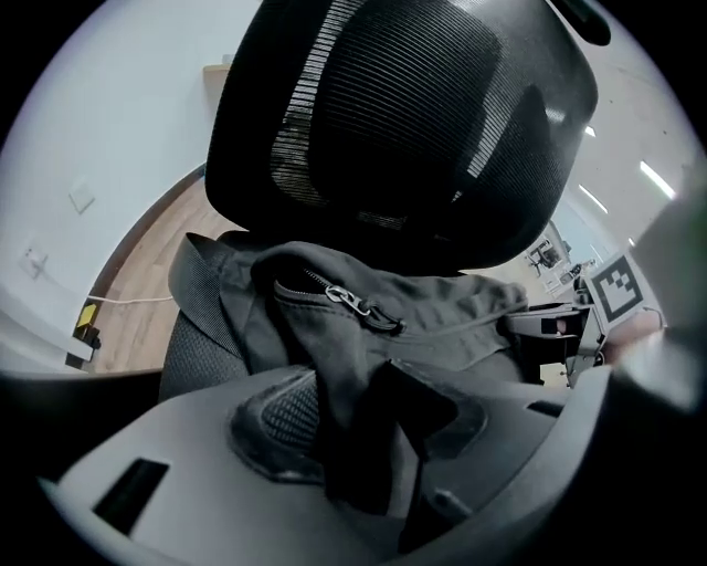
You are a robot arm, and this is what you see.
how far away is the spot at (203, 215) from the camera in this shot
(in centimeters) 63.4 centimeters
